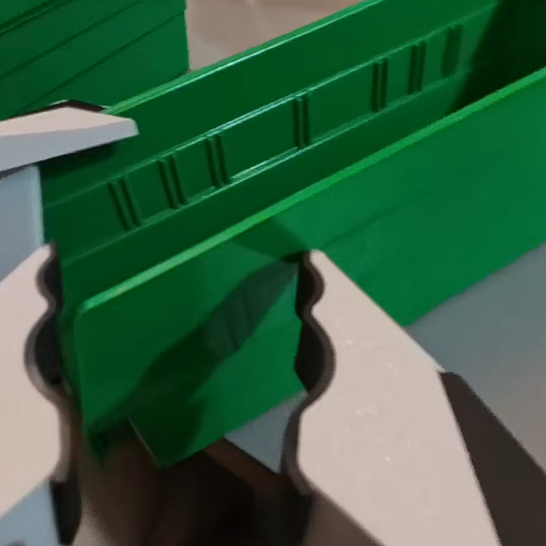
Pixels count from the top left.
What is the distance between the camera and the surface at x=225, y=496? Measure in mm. 202 millimetres
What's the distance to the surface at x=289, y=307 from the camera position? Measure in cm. 16.6 centimetres
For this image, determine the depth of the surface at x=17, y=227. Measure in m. 0.175 metres
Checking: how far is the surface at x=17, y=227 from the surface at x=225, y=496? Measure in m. 0.131 metres
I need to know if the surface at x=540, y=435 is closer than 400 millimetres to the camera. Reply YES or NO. YES
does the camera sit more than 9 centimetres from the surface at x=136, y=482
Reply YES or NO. YES
